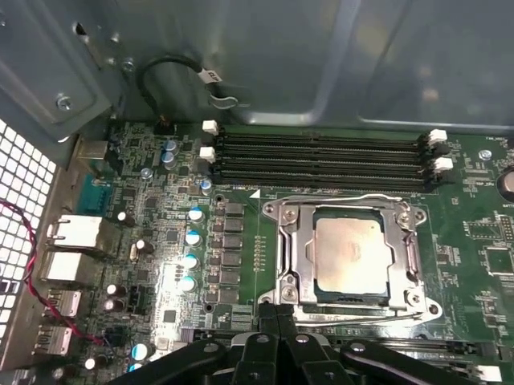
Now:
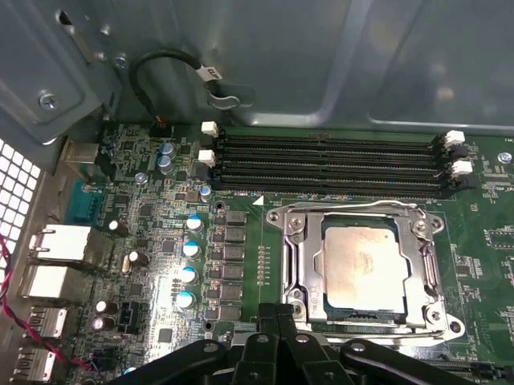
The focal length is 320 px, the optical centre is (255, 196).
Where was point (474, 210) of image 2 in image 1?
[455, 203]
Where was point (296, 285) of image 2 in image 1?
[289, 271]
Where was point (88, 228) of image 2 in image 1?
[100, 219]
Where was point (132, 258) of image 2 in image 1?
[139, 246]
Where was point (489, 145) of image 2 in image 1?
[471, 143]
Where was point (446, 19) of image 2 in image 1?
[424, 29]
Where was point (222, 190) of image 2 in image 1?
[221, 184]
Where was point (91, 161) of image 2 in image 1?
[101, 157]
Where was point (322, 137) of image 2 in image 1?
[315, 135]
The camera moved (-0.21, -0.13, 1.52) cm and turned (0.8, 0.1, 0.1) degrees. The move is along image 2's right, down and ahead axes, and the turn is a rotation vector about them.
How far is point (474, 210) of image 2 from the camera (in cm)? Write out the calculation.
In image 1: (455, 203)
Lens distortion: small
Without the rotation = (455, 203) rotated by (-0.8, -0.1, -0.1) degrees = (454, 207)
Disparity in x = 454 − 474 = -20 px
Pixels from centre = 454 − 255 = 199 px
Depth = (focal length × move right − pixels from centre × move ahead) ÷ disparity = (320 × (-0.21) − 199 × 1.52) ÷ (-20) = (-67.2 − 302.48) ÷ (-20) = -369.68 ÷ (-20) = 18.5 cm
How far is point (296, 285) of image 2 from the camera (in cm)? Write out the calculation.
In image 1: (289, 271)
Lens distortion: small
Without the rotation = (289, 271) rotated by (-0.8, -0.1, -0.1) degrees = (289, 276)
Disparity in y = 276 − 285 = -9 px, too small to triangulate
Depth by eye ≈ 16.6 cm
